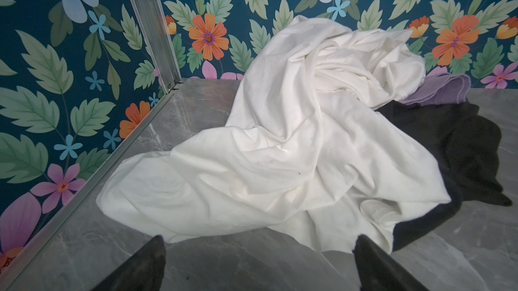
To line the gripper up with the black cloth at pixel (457, 148), it needs to move 7.9 inches to the right.
In the photo, the small lilac cloth at pixel (442, 89) is found to the right of the gripper.
The distance from the fingertips to the large white garment at pixel (294, 142) is 5.0 inches.
Looking down the gripper's axis, the fingertips are behind the small lilac cloth at pixel (442, 89) by 5.9 inches.
